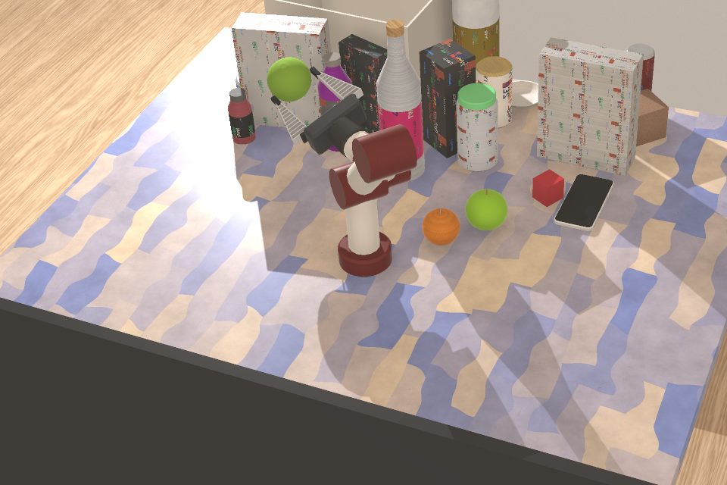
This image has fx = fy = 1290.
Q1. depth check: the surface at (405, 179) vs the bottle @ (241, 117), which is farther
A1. bottle @ (241, 117)

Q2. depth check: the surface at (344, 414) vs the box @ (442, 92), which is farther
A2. box @ (442, 92)

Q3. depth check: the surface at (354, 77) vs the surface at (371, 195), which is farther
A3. surface at (354, 77)

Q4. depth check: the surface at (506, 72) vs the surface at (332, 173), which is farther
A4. surface at (506, 72)

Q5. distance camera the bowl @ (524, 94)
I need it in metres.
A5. 2.48

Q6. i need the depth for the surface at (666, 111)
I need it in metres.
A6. 2.31

